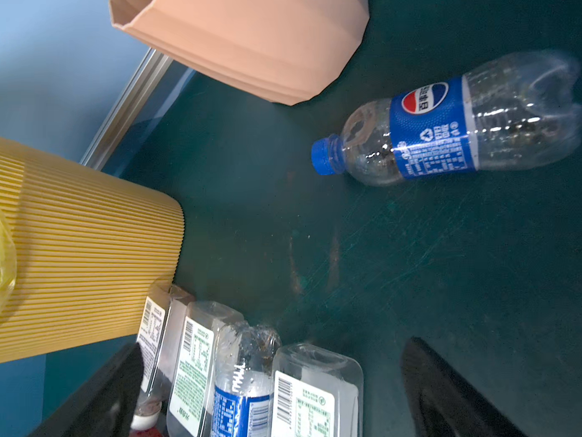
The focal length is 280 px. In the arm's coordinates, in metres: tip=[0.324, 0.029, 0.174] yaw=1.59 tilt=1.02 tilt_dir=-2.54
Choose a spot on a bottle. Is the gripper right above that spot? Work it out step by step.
Bottle: pixel (501, 118)
Spot straight below the gripper: (403, 320)
Offset right in the image ≈ 0.081 m
Offset up in the image ≈ 0.099 m
Image right, in the arm's axes = (cos(yaw), sin(yaw)) = (cos(1.59), sin(1.59)) = (-0.019, 1.000)
Image up, in the arm's axes = (-sin(yaw), cos(yaw)) = (-1.000, -0.019)
Move = offset right × image right + offset up × image up = 0.081 × (-0.019, 1.000) + 0.099 × (-1.000, -0.019) = (-0.101, 0.079) m
Goal = tip + move = (0.324, 0.029) + (-0.101, 0.079) = (0.223, 0.108) m
Length of the move = √((-0.101)² + 0.079²) = 0.128 m
Lined up (within 0.02 m)? 0.128 ≥ 0.02, so no
